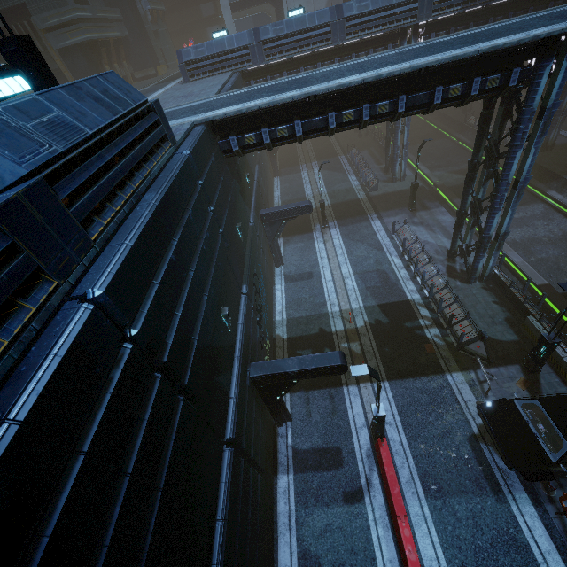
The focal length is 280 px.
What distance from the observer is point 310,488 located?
1174cm

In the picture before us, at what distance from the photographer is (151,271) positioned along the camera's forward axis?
5438mm

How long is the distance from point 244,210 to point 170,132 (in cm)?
761

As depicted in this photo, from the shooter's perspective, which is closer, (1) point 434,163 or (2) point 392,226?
(2) point 392,226

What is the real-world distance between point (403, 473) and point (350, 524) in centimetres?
282

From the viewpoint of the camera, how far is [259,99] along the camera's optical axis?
10969 mm

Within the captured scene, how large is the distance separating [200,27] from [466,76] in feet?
194

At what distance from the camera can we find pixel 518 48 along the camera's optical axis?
386 inches

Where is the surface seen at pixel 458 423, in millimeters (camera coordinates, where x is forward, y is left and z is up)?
(12352, -7623, -6079)

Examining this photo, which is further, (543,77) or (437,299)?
(437,299)

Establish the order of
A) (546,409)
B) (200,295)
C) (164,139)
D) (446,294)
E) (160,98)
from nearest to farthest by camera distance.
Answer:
1. (200,295)
2. (164,139)
3. (546,409)
4. (446,294)
5. (160,98)

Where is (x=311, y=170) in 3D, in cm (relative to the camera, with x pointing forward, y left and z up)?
(3506, -345, 1397)

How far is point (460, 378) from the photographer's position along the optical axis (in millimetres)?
13672

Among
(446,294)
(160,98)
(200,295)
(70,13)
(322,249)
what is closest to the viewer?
(200,295)

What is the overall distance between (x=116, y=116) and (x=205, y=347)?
5576mm

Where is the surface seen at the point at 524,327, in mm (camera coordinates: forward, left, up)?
(14609, -12441, -2260)

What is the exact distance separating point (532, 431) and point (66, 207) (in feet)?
48.8

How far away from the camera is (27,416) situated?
2.83 meters

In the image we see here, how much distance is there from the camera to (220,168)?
11477mm

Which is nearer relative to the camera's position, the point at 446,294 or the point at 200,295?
the point at 200,295

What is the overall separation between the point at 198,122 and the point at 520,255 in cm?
2223

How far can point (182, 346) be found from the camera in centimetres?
607

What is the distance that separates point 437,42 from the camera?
12.0 m
